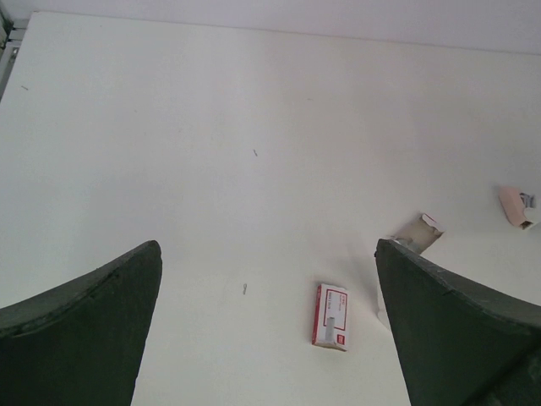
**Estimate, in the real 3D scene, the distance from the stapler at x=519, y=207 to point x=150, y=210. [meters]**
0.518 meters

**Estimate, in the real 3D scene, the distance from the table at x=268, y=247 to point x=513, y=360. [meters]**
0.390 meters

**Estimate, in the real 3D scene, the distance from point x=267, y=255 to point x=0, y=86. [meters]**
0.456 meters

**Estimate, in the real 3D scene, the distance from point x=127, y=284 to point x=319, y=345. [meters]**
0.328 meters

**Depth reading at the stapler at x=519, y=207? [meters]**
0.525 meters

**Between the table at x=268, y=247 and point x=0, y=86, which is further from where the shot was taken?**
Point x=0, y=86

